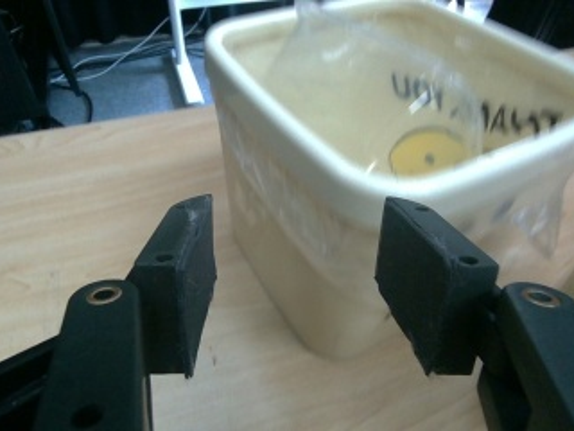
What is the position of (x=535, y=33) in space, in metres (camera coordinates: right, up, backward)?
(0.849, 0.625, -1.384)

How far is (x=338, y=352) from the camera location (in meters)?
0.226

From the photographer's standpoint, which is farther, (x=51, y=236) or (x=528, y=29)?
(x=528, y=29)

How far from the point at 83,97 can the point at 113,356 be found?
175.7cm

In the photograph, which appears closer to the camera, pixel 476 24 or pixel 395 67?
pixel 476 24

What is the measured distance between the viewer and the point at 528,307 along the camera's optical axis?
0.219 ft

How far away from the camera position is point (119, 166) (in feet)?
1.138

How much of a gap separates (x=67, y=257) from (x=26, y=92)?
4.119ft

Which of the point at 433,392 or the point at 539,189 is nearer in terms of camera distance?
the point at 539,189

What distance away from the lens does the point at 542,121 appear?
0.706ft

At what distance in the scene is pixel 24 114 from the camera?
1258 mm

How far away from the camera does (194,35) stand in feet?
6.289

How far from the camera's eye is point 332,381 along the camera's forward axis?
22.8 centimetres

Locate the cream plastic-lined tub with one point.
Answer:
(382, 169)

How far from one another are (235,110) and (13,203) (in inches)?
9.51

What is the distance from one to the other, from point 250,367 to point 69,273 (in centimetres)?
14.5

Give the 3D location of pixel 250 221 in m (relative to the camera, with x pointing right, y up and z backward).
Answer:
(-0.023, -0.004, -0.244)

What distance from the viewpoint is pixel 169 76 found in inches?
66.65
